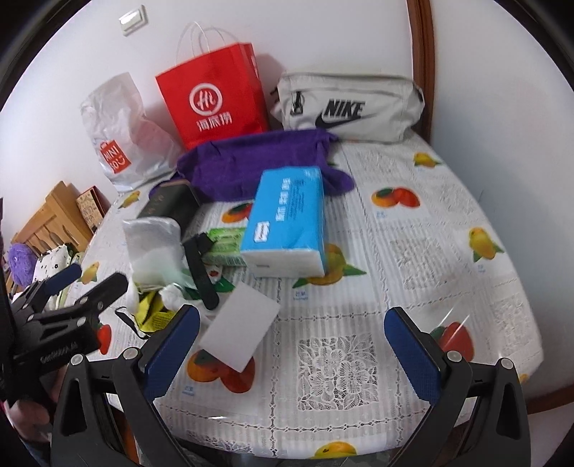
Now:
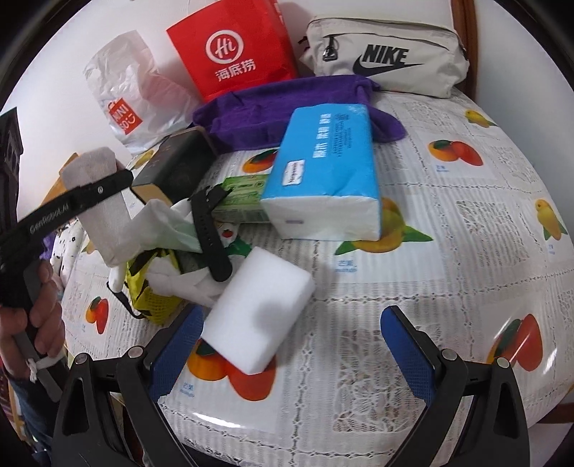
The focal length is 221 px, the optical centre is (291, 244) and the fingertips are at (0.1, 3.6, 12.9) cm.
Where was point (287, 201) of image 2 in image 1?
[258, 253]
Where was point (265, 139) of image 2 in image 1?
[240, 193]
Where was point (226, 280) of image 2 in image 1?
[215, 309]
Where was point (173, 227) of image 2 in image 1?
[174, 269]
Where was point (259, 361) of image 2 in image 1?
[242, 362]
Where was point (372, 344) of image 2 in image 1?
[321, 348]
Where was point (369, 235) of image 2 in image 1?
[316, 273]
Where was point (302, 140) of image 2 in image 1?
[268, 203]
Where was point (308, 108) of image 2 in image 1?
[274, 171]
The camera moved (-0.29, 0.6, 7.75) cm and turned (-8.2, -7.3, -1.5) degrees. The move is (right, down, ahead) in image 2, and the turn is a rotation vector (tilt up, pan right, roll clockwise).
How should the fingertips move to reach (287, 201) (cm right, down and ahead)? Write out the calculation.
Match in image 1: (258, 253)
Lens distortion: small
Without the rotation = (258, 253) rotated by (8.2, 7.3, 1.5) degrees = (287, 221)
Parallax in y = 221 - 201 = 20 px
Pixels from centre = 221 - 244 = -23 px
Depth = (focal length * move down - pixels from centre * move ahead) / parallax = (221 * 0.6 - (-23) * 7.75) / 20 = (132.6 - (-178.25)) / 20 = 310.85 / 20 = 15.5 cm
Right of the camera = (x - centre x) * depth / focal length = (287 - 291) * 15.5 / 221 = -0.3 cm
Down from the camera = (y - centre y) * depth / focal length = (201 - 244) * 15.5 / 221 = -3.0 cm
From the fingertips = (right, down, depth) - fingertips = (-0.3, -3.0, 15.5) - (0.1, 3.6, 12.9) = (-0.4, -6.6, 2.6) cm
Would closing now pinch that exact spot? no
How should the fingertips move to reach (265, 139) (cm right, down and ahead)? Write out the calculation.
Match in image 1: (240, 193)
Lens distortion: too large to triangulate
Depth by eye: about 28.5 cm
Right of the camera: about -3.7 cm
Down from the camera: about -14.8 cm
From the fingertips = (right, down, depth) - fingertips = (-3.7, -14.8, 28.5) - (0.1, 3.6, 12.9) = (-3.8, -18.4, 15.6) cm
Would closing now pinch that exact spot? no
